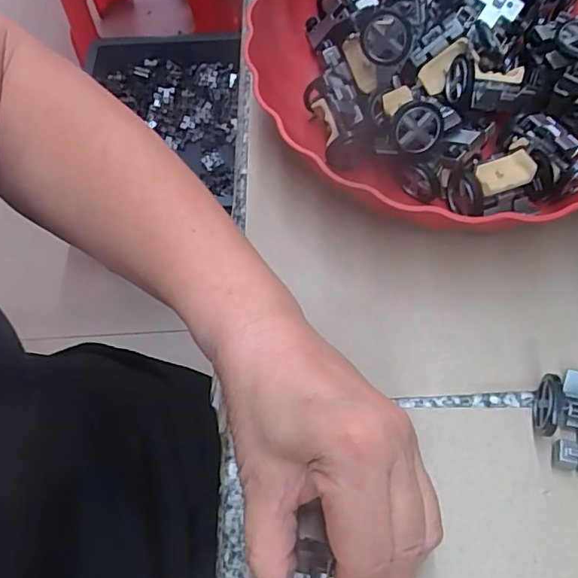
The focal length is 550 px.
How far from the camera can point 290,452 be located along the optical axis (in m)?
0.199

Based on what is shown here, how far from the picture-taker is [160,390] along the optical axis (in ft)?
1.314

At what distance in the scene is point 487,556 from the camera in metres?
0.231

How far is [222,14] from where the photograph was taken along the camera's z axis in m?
1.383

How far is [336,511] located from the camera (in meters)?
0.182

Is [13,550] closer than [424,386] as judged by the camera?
Yes

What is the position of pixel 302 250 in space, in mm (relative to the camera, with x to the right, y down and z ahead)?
(8, -21, 304)

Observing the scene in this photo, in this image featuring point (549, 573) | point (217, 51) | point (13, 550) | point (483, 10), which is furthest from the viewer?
point (217, 51)

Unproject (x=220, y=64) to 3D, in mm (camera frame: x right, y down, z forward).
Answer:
(-142, -473, 1162)

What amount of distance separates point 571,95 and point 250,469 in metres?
0.265

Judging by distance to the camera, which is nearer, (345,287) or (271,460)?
(271,460)

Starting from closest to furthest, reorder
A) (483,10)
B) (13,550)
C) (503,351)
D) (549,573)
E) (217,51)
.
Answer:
(13,550), (549,573), (503,351), (483,10), (217,51)

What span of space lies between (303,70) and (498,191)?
0.152 meters

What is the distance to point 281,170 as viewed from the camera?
0.330 metres

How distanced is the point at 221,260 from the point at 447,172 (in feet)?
0.444

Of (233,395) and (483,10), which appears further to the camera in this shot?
(483,10)

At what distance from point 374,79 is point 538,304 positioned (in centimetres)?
15.9

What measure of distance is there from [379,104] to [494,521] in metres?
0.225

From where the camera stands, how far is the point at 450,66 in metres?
0.308

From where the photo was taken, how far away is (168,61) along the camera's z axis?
1.172m

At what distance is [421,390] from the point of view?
0.264 meters

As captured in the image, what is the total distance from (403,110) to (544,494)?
19.3 centimetres

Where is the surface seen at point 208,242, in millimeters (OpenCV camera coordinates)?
(-35, -20, 245)
